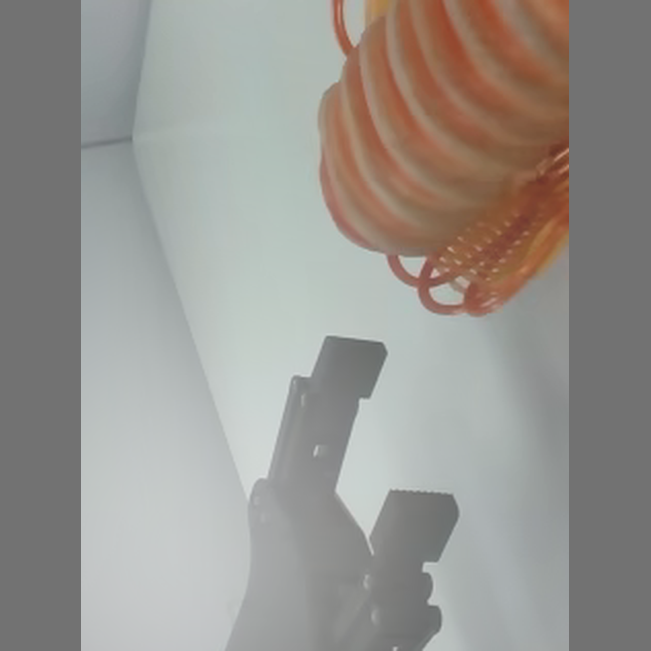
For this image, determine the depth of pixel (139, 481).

roughly 35.4 inches

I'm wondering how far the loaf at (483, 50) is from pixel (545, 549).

roughly 8.9 inches

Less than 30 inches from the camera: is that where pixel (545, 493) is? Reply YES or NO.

YES

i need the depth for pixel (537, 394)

roughly 18.4 inches

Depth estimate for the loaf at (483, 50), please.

roughly 13.3 inches

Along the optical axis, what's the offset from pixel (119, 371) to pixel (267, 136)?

roughly -9.3 inches

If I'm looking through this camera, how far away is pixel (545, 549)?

roughly 19.3 inches

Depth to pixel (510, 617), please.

roughly 21.0 inches

